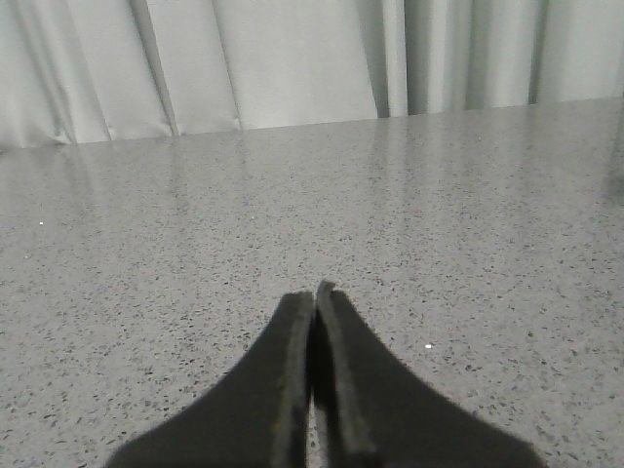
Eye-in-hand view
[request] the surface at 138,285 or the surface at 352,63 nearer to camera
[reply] The surface at 138,285
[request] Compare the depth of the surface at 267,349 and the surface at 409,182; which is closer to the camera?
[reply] The surface at 267,349
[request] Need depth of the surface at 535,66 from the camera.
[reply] About 27.1 inches
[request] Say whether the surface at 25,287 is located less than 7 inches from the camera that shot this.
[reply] No
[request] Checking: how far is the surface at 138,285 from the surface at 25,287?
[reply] About 3.1 inches
